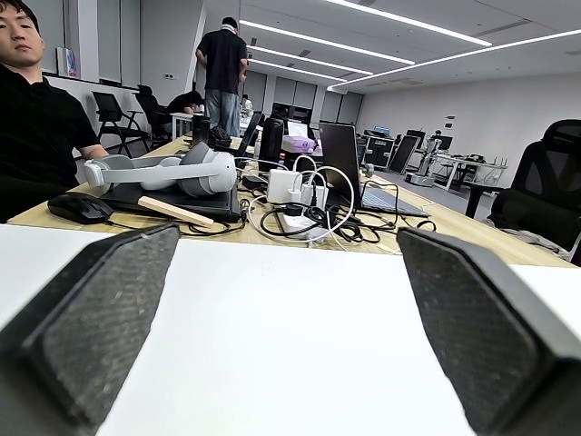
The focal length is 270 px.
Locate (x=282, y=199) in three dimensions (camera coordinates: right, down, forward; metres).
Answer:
(-0.017, -0.065, 0.648)

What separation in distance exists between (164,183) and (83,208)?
0.16 meters

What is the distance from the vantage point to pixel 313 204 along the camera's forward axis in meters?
0.62

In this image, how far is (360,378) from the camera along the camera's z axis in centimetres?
26.9

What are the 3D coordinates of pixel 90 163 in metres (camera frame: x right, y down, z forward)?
(-0.392, -0.123, 0.542)

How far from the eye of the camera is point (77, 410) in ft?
0.17

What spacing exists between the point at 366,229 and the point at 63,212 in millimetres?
637

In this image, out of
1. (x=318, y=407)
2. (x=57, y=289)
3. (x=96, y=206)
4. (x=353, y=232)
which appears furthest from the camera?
(x=353, y=232)

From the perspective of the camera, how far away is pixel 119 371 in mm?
64

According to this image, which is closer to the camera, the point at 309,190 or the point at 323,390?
the point at 323,390

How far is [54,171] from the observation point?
1016mm

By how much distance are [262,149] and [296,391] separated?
3.372 feet

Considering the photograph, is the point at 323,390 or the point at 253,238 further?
the point at 253,238

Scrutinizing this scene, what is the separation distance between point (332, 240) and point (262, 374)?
1.262ft

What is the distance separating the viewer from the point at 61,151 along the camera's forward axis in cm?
102.6

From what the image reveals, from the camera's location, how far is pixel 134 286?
71 millimetres

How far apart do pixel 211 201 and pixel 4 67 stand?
0.99 m

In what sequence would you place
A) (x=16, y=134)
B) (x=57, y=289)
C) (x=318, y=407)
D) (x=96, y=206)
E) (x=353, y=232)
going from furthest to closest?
(x=16, y=134) → (x=353, y=232) → (x=96, y=206) → (x=318, y=407) → (x=57, y=289)

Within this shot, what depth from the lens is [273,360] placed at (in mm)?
273

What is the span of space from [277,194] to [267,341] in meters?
0.41

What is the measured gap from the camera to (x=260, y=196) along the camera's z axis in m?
0.78

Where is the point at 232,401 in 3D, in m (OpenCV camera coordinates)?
(-0.047, 0.144, 0.228)

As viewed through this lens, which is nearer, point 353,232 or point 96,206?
point 96,206
